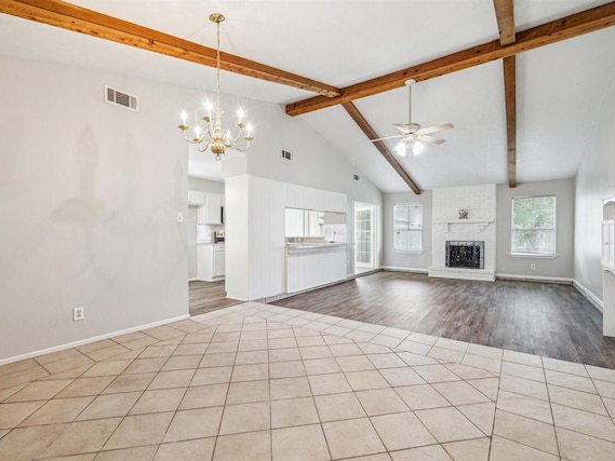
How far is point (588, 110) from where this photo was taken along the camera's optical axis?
4705 millimetres

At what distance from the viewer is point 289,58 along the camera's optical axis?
3784 millimetres

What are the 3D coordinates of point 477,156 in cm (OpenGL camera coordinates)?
(363, 159, -650)

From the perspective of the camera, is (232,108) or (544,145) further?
(544,145)

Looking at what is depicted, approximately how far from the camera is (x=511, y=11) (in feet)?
9.71

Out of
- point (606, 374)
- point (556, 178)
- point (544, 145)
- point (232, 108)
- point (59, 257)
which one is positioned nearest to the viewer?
point (606, 374)

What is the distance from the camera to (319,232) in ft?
24.5

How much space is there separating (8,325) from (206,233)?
193 inches

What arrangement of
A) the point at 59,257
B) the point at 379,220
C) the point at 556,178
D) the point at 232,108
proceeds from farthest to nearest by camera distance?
the point at 379,220, the point at 556,178, the point at 232,108, the point at 59,257

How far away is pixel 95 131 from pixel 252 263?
2.71m

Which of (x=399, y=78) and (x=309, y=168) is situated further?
(x=309, y=168)

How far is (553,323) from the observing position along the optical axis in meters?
3.95

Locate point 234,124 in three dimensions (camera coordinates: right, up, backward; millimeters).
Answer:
(-1151, 1669, -4913)

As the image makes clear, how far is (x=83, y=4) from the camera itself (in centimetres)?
252

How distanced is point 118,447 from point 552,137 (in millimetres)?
7313

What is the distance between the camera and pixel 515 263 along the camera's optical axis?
7.52 metres

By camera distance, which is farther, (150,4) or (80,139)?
(80,139)

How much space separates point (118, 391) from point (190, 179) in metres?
5.56

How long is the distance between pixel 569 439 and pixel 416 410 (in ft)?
2.77

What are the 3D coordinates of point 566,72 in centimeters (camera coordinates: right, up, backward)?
(356, 216, -414)

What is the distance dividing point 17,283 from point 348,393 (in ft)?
10.1

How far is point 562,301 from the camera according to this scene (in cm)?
512

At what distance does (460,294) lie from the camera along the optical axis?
5807mm
